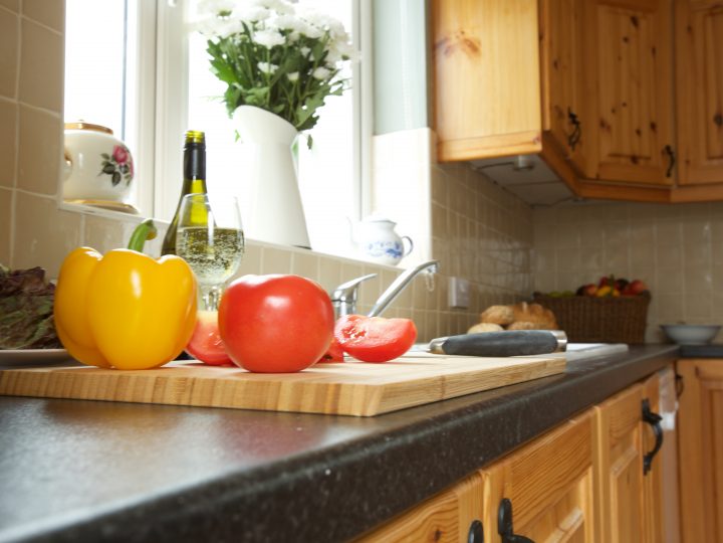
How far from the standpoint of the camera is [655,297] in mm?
2789

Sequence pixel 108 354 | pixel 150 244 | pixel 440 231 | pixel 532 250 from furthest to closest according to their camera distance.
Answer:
pixel 532 250
pixel 440 231
pixel 150 244
pixel 108 354

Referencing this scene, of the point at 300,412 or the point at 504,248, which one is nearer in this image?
the point at 300,412

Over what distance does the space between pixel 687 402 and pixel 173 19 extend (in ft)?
5.74

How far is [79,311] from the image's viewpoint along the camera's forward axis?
0.64 meters

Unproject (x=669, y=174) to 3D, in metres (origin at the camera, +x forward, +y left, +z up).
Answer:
(2.52, -1.04, 0.33)

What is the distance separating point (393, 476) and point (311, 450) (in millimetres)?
64

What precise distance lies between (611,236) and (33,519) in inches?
113

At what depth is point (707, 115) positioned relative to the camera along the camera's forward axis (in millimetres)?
2539

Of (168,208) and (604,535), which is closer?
(604,535)

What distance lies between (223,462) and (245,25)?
4.08ft

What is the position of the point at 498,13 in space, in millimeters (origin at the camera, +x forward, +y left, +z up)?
(2018, -370, 696)

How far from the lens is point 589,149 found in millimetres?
2354

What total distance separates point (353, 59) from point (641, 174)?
1320 millimetres

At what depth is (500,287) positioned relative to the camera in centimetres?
258

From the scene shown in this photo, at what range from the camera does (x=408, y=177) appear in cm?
202

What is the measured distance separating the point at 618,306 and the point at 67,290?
2162mm

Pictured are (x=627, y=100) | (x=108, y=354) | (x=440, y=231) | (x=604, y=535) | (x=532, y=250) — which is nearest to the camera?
(x=108, y=354)

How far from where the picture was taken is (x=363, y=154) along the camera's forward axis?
2088 mm

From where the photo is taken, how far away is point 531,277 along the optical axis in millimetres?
2986

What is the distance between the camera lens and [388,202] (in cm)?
205

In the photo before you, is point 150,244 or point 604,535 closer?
point 604,535

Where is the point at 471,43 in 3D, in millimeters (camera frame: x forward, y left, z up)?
(2053, -302, 625)
